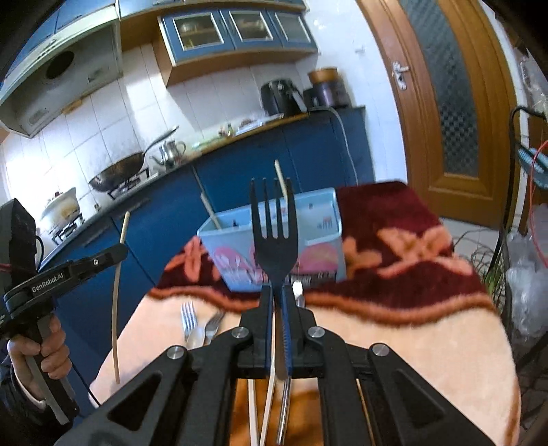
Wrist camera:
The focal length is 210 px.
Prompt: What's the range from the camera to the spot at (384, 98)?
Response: About 1.035m.

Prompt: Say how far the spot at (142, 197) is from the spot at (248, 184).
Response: About 0.456m.

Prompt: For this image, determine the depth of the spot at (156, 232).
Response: About 0.729m.

